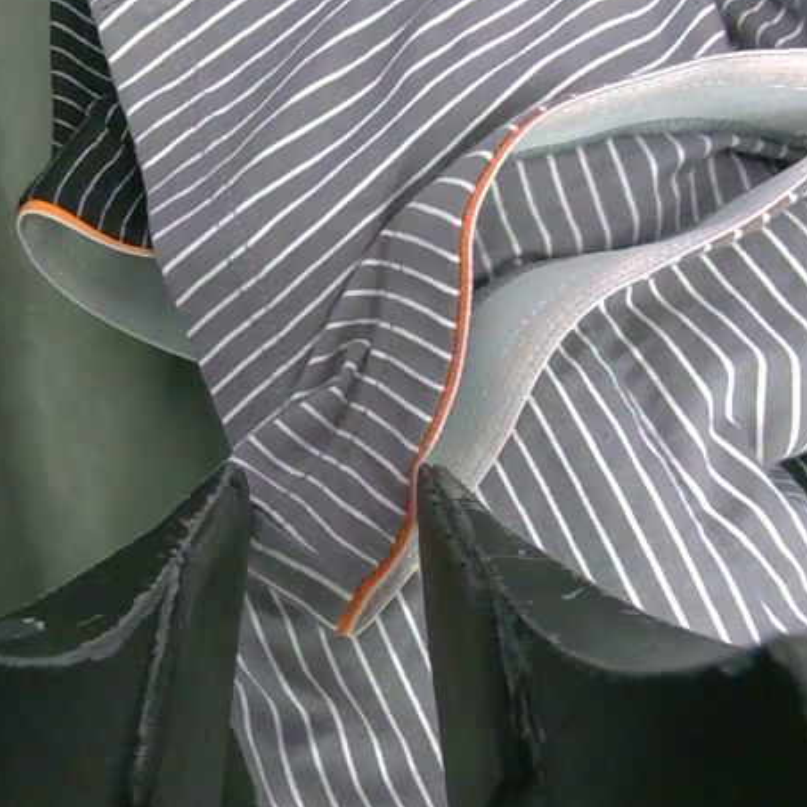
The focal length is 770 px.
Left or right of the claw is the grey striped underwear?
Right.
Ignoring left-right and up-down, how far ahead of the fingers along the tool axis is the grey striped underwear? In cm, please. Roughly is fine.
4 cm.
